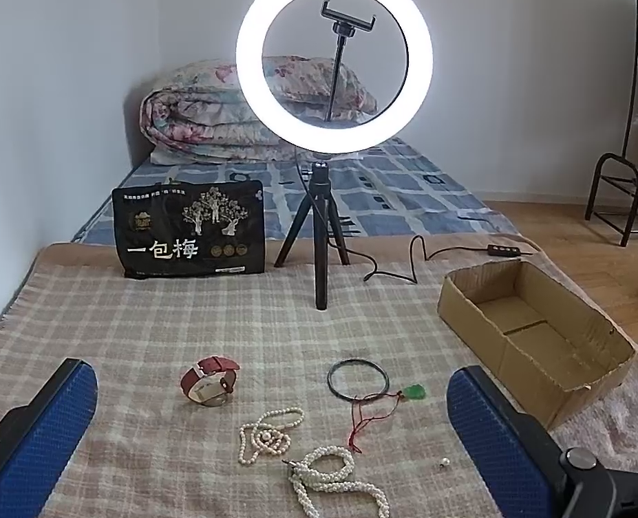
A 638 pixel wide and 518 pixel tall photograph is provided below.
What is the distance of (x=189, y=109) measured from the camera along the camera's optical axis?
3.860ft

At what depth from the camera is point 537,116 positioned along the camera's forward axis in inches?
73.28

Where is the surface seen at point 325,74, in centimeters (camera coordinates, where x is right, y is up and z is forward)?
(3.1, 55.8, 120.6)

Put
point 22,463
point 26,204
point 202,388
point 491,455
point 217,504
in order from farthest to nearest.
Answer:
point 26,204
point 202,388
point 217,504
point 491,455
point 22,463

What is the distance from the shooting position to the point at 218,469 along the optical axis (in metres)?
0.348

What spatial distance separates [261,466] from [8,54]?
0.685 m

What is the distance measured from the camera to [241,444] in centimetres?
37.7

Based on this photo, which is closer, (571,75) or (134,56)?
(134,56)

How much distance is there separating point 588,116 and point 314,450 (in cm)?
231.4

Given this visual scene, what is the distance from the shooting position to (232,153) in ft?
4.186

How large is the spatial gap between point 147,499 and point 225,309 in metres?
0.307

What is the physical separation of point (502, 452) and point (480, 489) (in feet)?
1.080

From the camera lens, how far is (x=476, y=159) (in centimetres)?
193.8

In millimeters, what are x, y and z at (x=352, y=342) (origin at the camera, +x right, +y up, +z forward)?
(43, -105, 529)

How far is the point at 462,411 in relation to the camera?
0.105 meters

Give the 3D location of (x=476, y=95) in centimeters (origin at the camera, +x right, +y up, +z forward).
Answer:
(75.5, 75.0, 178.7)

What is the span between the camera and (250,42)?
18.48 inches

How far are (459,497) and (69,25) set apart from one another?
1.027 m

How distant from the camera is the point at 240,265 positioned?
656 mm

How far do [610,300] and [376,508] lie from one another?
1346 millimetres

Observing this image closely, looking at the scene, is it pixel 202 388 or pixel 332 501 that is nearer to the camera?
pixel 332 501

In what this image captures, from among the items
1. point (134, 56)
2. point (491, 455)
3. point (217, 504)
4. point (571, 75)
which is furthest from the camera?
point (571, 75)

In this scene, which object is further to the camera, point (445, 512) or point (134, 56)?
point (134, 56)
